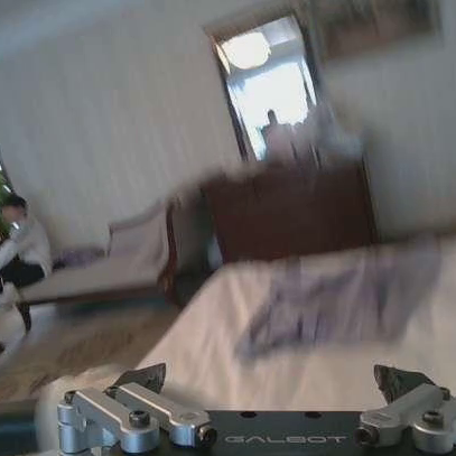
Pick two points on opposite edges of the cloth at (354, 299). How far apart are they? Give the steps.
Actual size ≈ 48.6 cm
Edges: (256, 315), (431, 288)
Size in pixels = √((431 − 256)² + (315 − 288)²) = 177 px
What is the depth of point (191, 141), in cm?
359.3
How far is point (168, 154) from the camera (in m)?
3.68
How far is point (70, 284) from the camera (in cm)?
358.6
